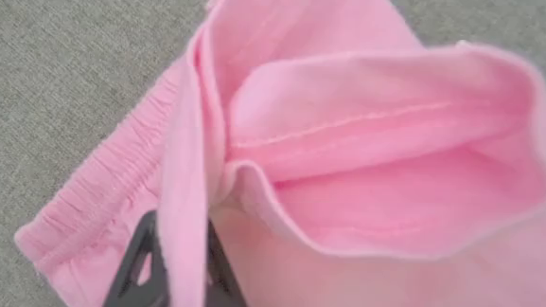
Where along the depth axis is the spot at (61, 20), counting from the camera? 16.6 cm
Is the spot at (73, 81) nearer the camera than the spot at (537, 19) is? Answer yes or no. yes
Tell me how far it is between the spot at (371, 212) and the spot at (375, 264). 2.0 cm
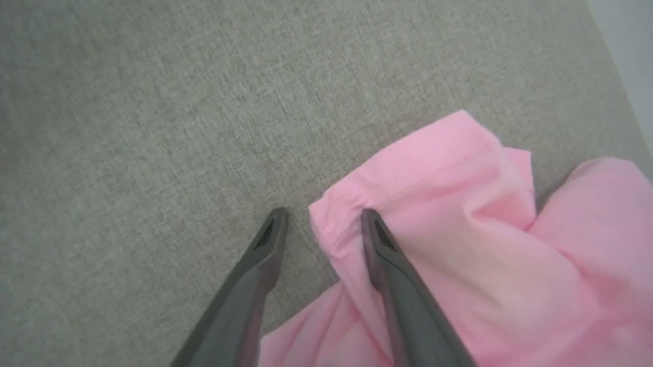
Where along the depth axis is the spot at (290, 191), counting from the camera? 9.8 cm
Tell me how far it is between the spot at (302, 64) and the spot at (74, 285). 12.0 cm
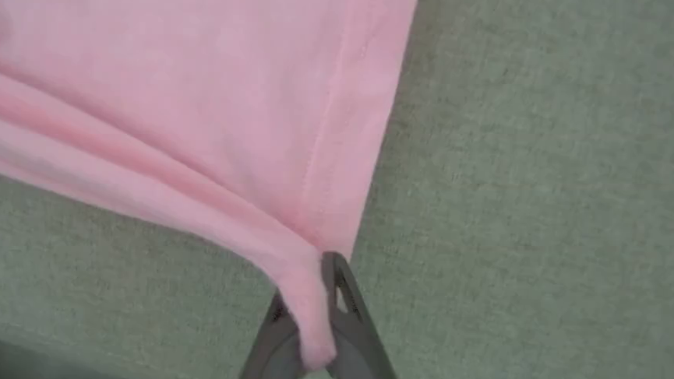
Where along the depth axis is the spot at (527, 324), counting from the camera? 12.6 cm
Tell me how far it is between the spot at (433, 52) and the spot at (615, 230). 8.2 cm
